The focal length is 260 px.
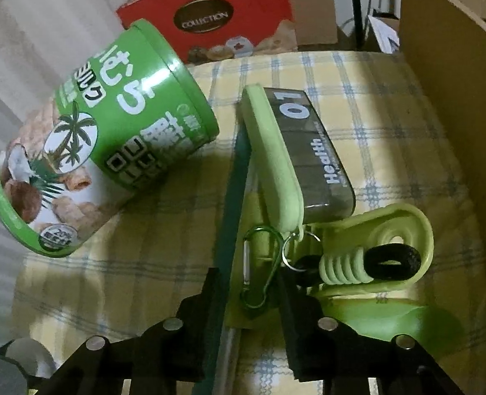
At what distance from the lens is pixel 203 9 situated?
381mm

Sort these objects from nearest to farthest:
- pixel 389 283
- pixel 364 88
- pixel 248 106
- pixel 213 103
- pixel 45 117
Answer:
pixel 389 283 < pixel 45 117 < pixel 248 106 < pixel 364 88 < pixel 213 103

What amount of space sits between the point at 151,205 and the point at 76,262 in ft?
0.28

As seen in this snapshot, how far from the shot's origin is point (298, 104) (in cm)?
15.7

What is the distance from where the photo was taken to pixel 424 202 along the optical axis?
0.13m

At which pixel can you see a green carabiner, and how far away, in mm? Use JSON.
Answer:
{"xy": [260, 266], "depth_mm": 129}

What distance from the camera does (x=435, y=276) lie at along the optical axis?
10.7 centimetres

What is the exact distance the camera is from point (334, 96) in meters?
0.18

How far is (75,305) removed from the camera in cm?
15.5

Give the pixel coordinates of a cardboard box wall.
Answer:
(484, 166)

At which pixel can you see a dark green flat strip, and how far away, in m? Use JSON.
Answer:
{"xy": [231, 233], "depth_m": 0.146}

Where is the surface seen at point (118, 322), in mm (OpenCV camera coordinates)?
(-81, 80, 139)

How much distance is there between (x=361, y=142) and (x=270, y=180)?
0.257 ft

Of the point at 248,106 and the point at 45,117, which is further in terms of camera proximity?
the point at 248,106

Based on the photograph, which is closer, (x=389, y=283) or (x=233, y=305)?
(x=389, y=283)

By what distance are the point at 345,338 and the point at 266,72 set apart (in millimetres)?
217

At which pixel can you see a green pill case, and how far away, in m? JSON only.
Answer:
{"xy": [296, 153], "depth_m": 0.130}

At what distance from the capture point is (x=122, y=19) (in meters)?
0.39

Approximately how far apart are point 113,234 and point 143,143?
0.08m

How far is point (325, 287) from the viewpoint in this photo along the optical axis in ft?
0.36

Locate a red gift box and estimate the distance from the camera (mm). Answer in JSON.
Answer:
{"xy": [212, 19], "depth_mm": 401}

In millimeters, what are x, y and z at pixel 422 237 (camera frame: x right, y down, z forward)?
(66, 14, 78)
